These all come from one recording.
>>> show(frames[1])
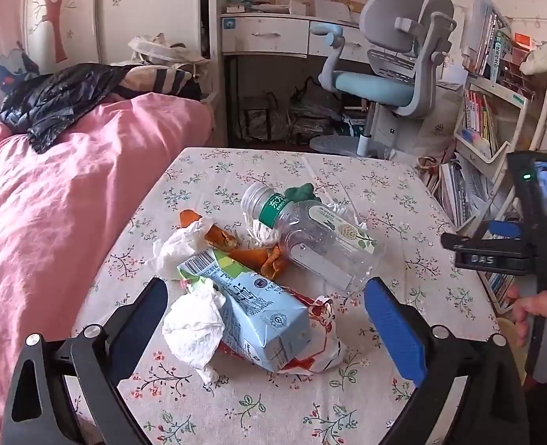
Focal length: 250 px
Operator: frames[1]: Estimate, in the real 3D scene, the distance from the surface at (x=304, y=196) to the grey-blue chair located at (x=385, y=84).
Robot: Just about 63.5 cm.
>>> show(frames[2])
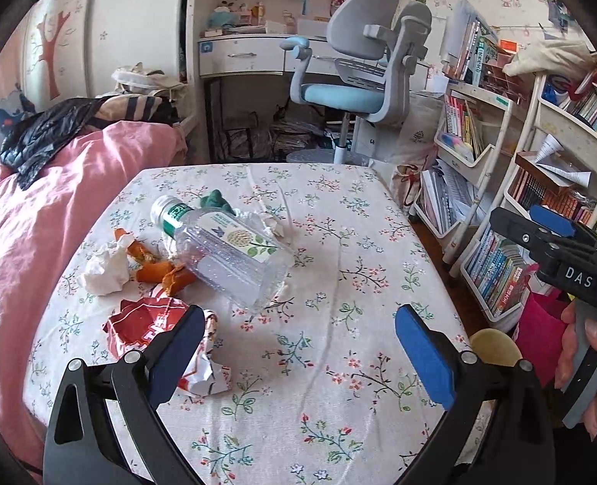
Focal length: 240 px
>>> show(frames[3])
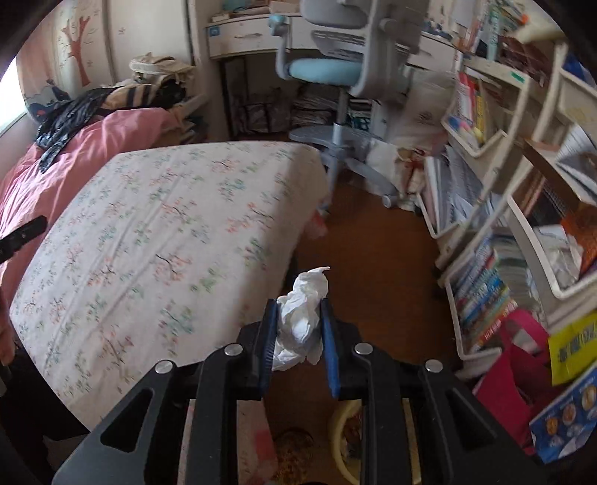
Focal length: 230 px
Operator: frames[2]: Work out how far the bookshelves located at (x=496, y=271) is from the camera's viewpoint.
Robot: Around 58.9 cm.
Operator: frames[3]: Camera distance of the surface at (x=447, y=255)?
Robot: Roughly 62.2 cm.
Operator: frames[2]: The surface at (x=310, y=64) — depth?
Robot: I'd say 91.7 cm.
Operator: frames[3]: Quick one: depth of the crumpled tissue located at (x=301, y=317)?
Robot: Maybe 10.7 cm.
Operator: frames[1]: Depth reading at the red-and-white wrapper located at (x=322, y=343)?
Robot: Around 17.5 cm.
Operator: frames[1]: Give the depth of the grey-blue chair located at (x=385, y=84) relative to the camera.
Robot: Maybe 64.2 cm.
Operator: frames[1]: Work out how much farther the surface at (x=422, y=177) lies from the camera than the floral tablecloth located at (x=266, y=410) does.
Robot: Something like 76.6 cm.
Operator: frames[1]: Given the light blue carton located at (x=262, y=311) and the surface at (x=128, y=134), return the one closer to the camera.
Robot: Going with the light blue carton located at (x=262, y=311).
